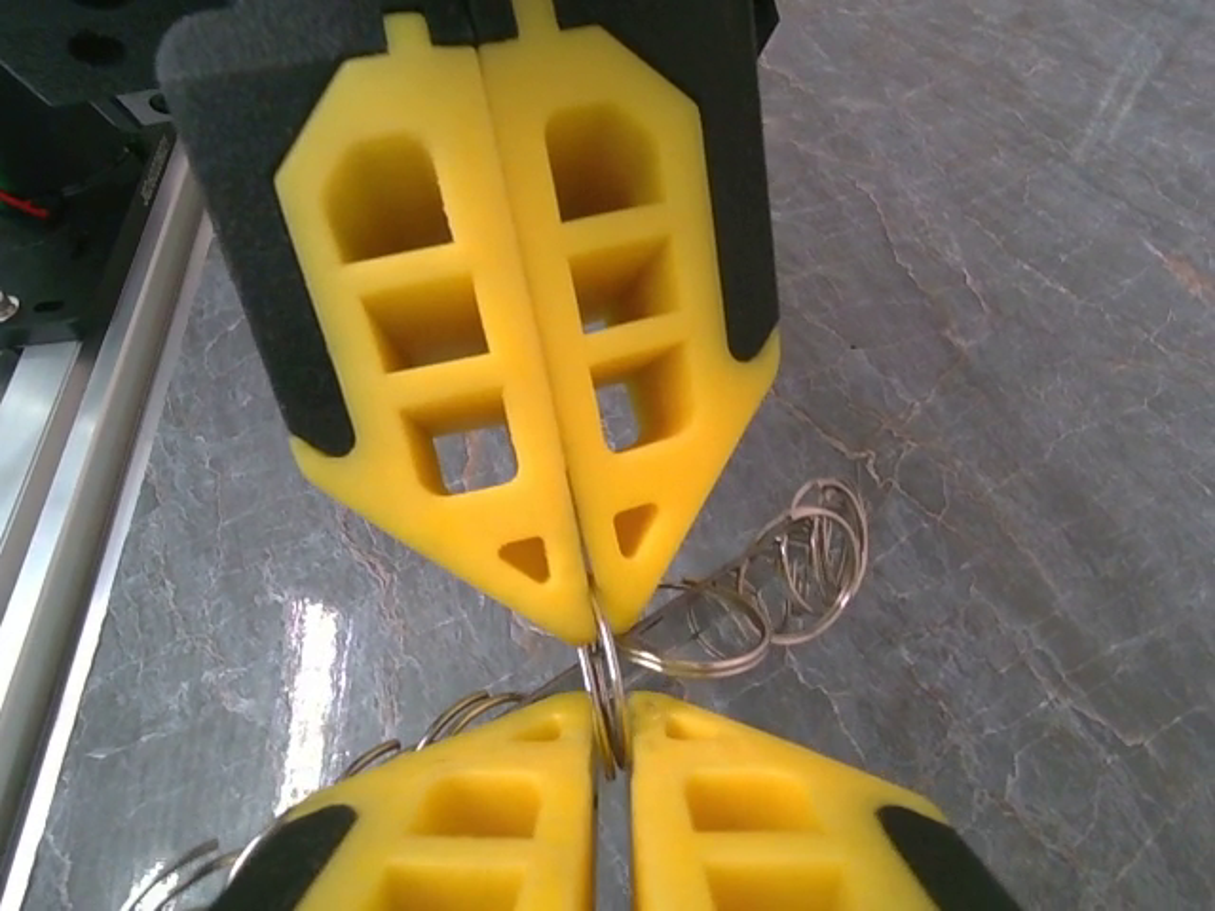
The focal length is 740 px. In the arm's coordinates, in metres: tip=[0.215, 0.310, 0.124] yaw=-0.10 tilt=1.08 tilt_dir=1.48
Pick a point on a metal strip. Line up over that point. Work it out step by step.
Metal strip: at (52, 617)
Spot straight below the gripper: (625, 852)
Offset right in the picture ≈ -0.174 m
Offset up in the picture ≈ 0.064 m
Picture right, in the arm's axes = (cos(yaw), sin(yaw)) = (cos(-0.10), sin(-0.10)) = (0.995, -0.100)
Picture up, in the arm's axes = (-sin(yaw), cos(yaw)) = (0.100, 0.995)
Move = offset right × picture right + offset up × picture up = -0.174 × (0.995, -0.100) + 0.064 × (0.100, 0.995) = (-0.167, 0.081) m
Goal = tip + move = (0.215, 0.310) + (-0.167, 0.081) = (0.048, 0.391) m
Distance to move = √((-0.167)² + 0.081²) = 0.186 m
Lined up already (within 0.02 m)? 0.186 ≥ 0.02, so no
